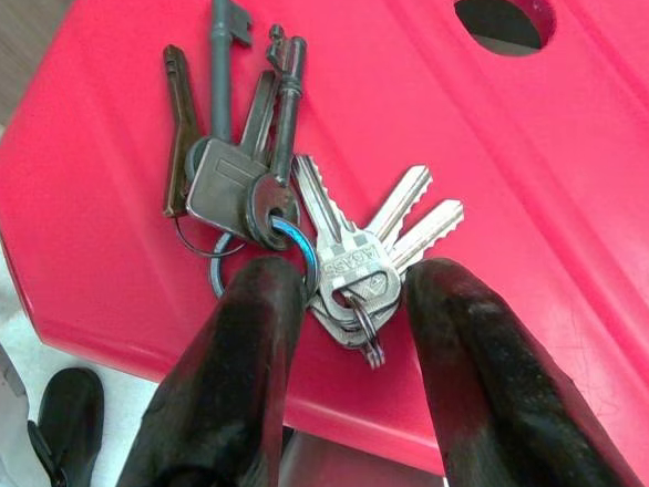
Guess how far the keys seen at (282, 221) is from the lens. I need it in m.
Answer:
about 0.114m
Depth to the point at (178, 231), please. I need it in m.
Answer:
about 0.116m
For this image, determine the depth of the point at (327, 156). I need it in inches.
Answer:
about 4.8in
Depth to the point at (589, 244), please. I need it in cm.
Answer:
about 11.2cm
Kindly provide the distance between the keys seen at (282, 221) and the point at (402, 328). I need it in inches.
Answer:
about 1.6in
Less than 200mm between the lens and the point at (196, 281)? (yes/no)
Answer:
yes
